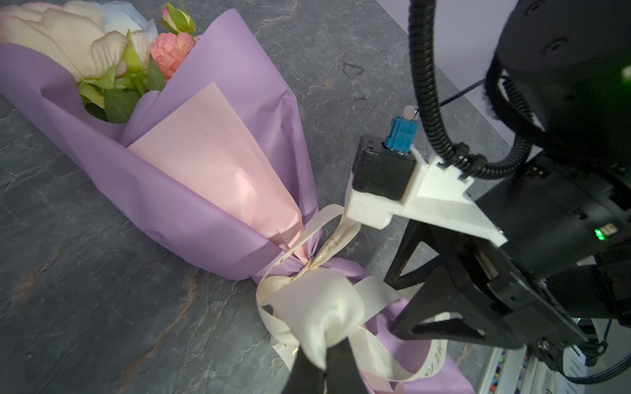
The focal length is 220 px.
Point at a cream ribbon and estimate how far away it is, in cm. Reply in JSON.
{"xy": [320, 311], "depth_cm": 7.5}
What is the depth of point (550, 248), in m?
0.116
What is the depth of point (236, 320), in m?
0.201
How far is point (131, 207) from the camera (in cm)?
16.2
